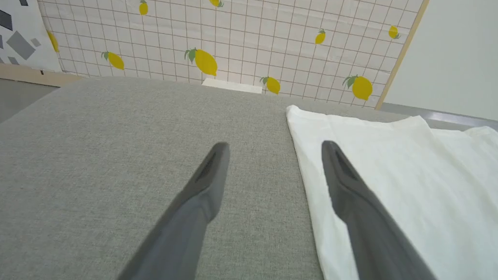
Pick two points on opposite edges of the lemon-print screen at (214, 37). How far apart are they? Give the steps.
Actual span: about 126.7 cm
Edge pixels: (55, 37), (409, 37)
Span in the image = 409 - 55 = 354 px
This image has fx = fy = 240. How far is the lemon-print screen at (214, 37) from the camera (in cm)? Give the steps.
Depth = focal length * actual span / span in the image = 240 * 126.7 / 354 = 85.9 cm
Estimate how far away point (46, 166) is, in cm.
21.8
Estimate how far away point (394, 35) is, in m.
0.79
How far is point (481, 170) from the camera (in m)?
0.29
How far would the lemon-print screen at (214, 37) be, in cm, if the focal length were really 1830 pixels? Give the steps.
Depth = focal length * actual span / span in the image = 1830 * 126.7 / 354 = 655.0 cm
